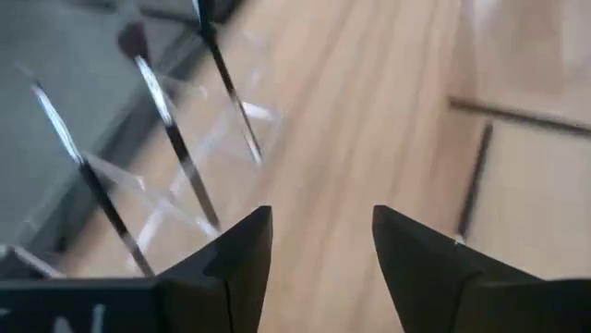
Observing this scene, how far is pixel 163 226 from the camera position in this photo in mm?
232

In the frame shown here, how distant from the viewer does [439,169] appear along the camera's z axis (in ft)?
0.753

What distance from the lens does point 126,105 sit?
29.4 centimetres

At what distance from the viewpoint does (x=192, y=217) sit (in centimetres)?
23.2

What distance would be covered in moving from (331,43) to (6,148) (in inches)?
13.60

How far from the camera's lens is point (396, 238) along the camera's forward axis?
85 mm

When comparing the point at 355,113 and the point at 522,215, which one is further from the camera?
the point at 355,113

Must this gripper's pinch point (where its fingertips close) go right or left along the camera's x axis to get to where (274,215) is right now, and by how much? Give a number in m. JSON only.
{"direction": "left", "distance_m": 0.028}

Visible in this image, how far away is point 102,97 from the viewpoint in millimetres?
310

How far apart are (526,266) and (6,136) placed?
472mm

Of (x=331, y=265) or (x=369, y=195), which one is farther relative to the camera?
(x=369, y=195)

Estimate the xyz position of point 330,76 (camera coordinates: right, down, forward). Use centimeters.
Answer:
(3.1, -9.0, 29.0)

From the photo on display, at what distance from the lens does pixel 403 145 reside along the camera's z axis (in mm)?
244

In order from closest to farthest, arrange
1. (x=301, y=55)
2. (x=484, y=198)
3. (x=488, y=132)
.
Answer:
(x=484, y=198) → (x=488, y=132) → (x=301, y=55)

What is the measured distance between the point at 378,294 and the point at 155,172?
0.203 metres

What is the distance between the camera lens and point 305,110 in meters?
0.273

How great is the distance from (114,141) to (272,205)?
0.525 ft

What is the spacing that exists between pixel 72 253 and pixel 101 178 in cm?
6.5

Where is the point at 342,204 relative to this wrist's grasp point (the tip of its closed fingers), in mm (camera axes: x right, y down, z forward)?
(23, 8, 115)

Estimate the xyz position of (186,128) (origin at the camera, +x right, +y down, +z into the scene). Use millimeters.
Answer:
(-103, -38, 278)

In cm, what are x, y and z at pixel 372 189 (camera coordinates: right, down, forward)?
(5.7, 1.5, 22.8)

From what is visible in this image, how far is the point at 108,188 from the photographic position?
0.834 feet

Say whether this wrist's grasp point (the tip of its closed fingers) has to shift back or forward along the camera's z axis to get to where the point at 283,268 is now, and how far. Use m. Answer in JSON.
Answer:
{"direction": "forward", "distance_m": 0.097}

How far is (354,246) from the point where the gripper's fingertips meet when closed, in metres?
0.109

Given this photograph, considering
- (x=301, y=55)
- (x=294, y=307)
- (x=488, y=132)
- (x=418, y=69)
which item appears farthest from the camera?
(x=301, y=55)

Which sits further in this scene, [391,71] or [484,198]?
[391,71]

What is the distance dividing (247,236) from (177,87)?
271mm
